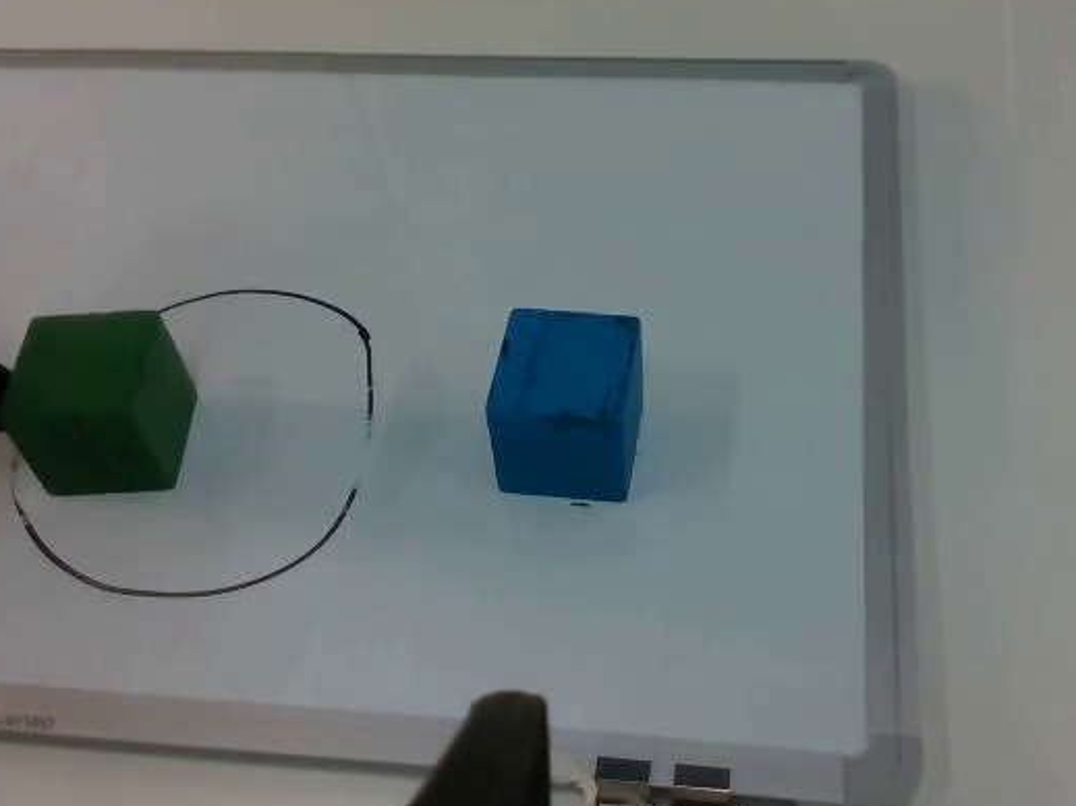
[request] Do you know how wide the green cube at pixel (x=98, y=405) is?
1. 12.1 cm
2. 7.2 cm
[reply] 2
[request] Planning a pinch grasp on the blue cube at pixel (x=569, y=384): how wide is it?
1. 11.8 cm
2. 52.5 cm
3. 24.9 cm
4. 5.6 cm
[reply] 4
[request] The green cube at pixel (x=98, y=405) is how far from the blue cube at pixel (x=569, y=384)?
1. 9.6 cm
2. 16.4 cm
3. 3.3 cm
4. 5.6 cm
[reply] 2
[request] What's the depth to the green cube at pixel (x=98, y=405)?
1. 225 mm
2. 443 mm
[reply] 2
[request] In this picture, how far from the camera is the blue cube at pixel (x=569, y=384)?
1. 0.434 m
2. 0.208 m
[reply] 1
